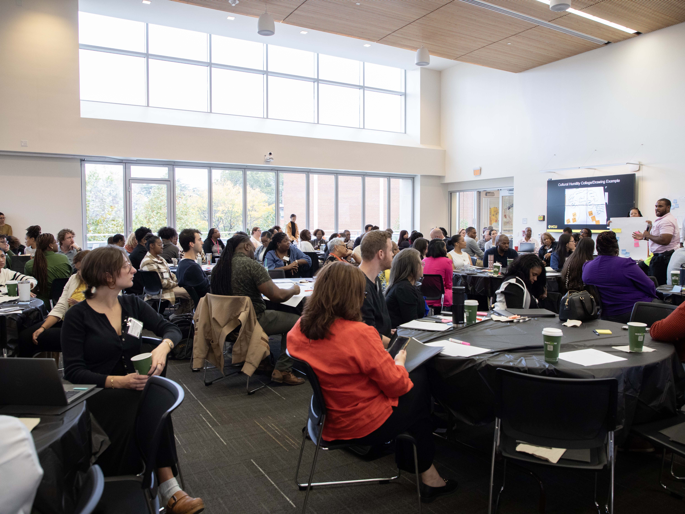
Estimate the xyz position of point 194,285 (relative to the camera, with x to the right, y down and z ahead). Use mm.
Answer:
(-1493, 291, 4819)

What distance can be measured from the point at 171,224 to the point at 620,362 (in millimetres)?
10758

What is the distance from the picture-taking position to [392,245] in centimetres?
387

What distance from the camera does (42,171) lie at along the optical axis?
32.8 feet

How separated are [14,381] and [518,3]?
8.74 m

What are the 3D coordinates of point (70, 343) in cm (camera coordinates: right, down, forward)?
(-128, 41, 227)

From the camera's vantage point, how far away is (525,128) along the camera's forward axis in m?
11.7

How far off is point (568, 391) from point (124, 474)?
189 cm

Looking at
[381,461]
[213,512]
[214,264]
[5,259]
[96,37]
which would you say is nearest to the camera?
[213,512]

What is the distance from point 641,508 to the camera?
2254 millimetres

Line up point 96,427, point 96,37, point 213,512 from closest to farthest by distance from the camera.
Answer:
point 96,427
point 213,512
point 96,37

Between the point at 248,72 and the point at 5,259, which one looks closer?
the point at 5,259

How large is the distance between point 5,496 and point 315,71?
13.6 m

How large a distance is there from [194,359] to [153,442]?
2535 mm

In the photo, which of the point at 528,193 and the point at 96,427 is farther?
the point at 528,193

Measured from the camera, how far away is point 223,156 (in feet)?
37.5

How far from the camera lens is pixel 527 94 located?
1164 centimetres

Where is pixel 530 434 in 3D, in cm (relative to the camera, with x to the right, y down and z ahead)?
(82, 77, 202)

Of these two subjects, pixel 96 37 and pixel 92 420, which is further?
pixel 96 37

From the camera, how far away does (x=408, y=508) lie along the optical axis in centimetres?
232

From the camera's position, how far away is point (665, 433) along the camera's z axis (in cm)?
216

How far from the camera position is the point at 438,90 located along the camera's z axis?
14.4 m

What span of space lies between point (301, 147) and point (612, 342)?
10657mm
